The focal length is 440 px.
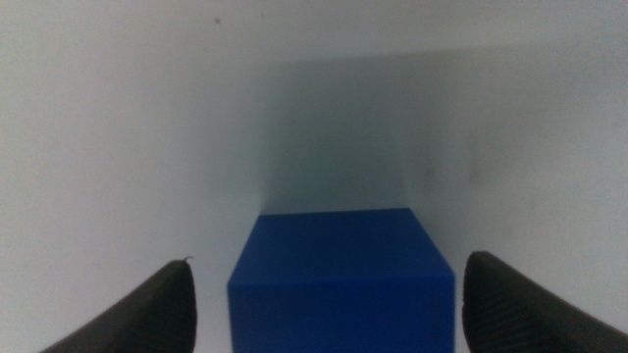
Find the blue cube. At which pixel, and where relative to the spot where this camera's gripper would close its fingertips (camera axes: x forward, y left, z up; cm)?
(340,282), offset (-1.4, -0.3, 0.6)

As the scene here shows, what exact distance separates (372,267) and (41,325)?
0.123 meters

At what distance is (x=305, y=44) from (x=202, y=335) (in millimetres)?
107

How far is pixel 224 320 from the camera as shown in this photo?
157 millimetres

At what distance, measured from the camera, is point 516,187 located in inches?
5.75

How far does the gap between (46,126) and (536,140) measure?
156mm

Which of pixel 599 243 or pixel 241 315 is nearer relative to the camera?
pixel 241 315

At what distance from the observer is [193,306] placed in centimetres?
12.0

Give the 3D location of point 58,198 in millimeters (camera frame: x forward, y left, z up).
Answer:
(147, 84, -7)

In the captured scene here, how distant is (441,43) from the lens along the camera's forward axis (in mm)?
138

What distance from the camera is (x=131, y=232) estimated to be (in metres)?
0.149

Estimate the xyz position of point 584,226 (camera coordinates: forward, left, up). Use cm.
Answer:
(14.8, -9.0, -1.6)

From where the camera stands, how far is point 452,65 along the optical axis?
139mm

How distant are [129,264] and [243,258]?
54 mm

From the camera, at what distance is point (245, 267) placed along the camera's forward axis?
0.377 ft

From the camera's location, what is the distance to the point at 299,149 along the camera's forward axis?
14.5 centimetres
